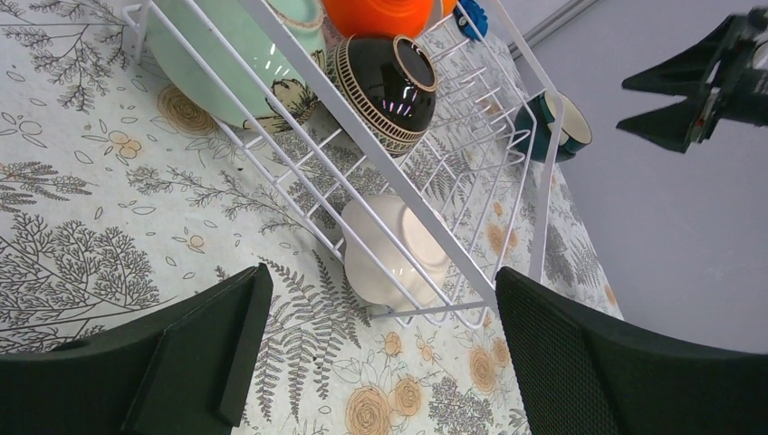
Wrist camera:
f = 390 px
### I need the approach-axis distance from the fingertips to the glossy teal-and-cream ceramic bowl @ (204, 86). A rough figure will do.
The glossy teal-and-cream ceramic bowl @ (204, 86) is 12 centimeters ahead.

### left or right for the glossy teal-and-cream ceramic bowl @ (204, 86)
Should be left.

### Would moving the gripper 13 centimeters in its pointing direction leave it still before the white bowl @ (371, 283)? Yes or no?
no

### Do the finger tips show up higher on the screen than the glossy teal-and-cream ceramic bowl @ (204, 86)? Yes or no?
No.

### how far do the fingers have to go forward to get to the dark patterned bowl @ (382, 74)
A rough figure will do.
Roughly 19 centimeters.

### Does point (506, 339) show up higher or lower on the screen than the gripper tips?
Point (506, 339) is lower in the photo.

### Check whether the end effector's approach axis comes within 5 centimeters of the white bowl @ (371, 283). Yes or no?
no

